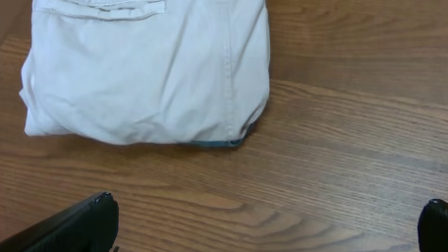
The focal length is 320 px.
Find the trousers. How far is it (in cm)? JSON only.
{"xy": [142, 48], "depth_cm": 32.5}
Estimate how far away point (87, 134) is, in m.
0.320
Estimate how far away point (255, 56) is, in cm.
35.1
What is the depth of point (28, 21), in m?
0.527
